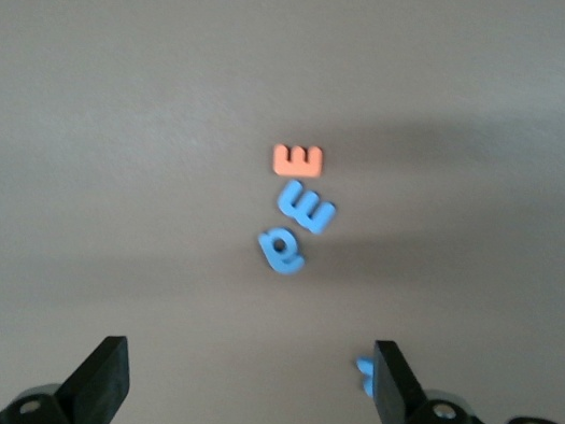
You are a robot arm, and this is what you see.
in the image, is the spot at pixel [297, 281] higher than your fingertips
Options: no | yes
yes
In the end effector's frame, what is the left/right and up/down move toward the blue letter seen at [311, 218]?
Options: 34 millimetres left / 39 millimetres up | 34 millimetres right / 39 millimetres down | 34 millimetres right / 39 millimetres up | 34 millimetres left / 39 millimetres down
34 millimetres right / 39 millimetres up
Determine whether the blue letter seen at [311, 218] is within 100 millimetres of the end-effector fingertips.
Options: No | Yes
No
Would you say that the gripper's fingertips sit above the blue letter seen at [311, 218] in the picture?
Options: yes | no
no
